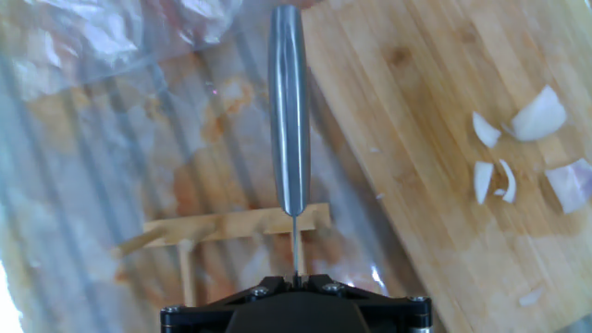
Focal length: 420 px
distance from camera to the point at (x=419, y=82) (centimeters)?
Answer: I'd say 35.5 centimeters.
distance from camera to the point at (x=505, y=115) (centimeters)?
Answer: I'd say 35.6 centimeters.
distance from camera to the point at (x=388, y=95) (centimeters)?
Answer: I'd say 35.4 centimeters.
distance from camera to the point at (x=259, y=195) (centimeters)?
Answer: I'd say 36.9 centimeters.
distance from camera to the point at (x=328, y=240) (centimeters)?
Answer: I'd say 37.0 centimeters.
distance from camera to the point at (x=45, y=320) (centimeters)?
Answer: I'd say 36.6 centimeters.
